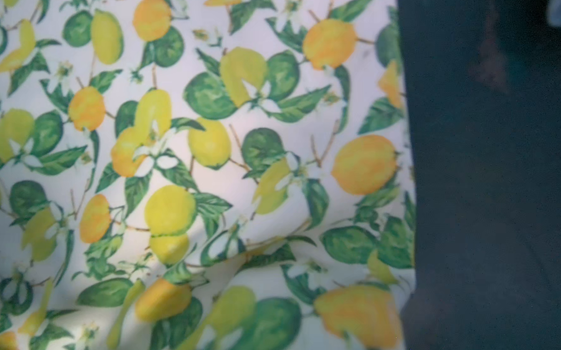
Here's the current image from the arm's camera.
Query: So how far away from us is point (378, 153) in this picture? Roughly is fine.
Result: 10 cm
Query: how far between point (328, 52) and point (514, 210)
Roughly is fine.
Result: 10 cm
Query: What's the distance to point (505, 195) from the camera position? Roughly is fine.
Result: 9 cm
